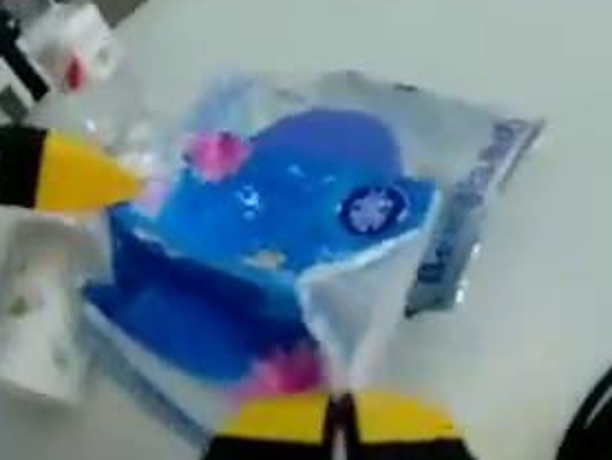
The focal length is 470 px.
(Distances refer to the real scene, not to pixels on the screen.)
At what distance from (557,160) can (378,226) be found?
4.19 inches

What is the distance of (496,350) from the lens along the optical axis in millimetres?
150

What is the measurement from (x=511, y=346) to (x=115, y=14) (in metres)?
5.26

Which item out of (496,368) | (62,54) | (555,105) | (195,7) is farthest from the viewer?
(195,7)

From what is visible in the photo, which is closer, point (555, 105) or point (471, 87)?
point (555, 105)

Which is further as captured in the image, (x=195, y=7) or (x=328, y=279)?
(x=195, y=7)

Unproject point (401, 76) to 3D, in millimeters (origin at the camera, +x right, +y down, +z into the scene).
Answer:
(59, -95, 271)

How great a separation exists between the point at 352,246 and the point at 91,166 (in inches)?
4.17

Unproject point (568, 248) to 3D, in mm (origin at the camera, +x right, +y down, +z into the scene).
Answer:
(101, 9, 159)

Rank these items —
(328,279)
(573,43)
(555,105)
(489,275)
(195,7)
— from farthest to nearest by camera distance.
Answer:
(195,7), (573,43), (555,105), (489,275), (328,279)

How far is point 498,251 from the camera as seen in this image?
6.82 inches

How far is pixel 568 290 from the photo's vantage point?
0.15 metres

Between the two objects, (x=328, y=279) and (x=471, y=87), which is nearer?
(x=328, y=279)

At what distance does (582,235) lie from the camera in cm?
15.9

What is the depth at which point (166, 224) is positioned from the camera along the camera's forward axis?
0.18 m

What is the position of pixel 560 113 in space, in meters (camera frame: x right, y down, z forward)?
(0.126, -0.056, 0.200)

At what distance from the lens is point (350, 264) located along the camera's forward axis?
0.13m

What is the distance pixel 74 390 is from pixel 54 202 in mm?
93

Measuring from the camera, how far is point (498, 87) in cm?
23.0

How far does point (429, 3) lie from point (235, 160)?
0.23 metres

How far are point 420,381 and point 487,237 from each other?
65 millimetres

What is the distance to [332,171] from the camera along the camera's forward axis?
0.16 m

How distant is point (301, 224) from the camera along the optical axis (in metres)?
0.15
